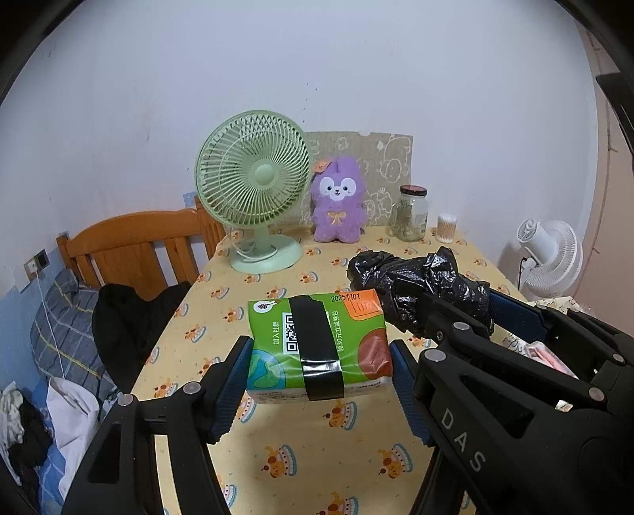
closest between pixel (x=190, y=325) and pixel (x=342, y=131): pixel (x=190, y=325)
closest between pixel (x=251, y=133) and pixel (x=155, y=240): pixel (x=251, y=133)
closest between pixel (x=194, y=376) and pixel (x=348, y=226): pixel (x=194, y=376)
pixel (x=272, y=284) camera range: 18.3in
